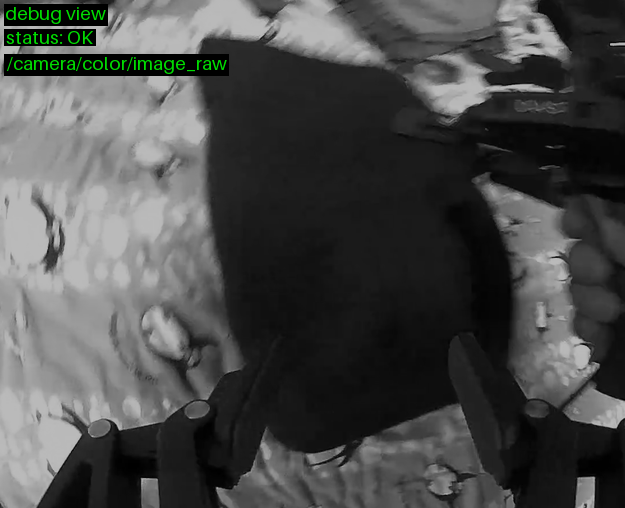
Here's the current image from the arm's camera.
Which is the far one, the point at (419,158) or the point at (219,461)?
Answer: The point at (419,158).
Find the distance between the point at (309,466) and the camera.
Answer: About 22.7 centimetres.
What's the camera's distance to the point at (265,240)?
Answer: About 21.9 centimetres.
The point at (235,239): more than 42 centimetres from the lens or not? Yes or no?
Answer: No.
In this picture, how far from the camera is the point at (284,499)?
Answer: About 21.3 centimetres.
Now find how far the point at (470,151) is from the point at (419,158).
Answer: About 3.7 centimetres.
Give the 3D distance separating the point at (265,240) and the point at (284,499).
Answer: About 18.6 centimetres.
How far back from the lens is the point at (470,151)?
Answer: About 21.8 centimetres.
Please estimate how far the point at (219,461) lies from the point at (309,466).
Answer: About 19.3 centimetres.
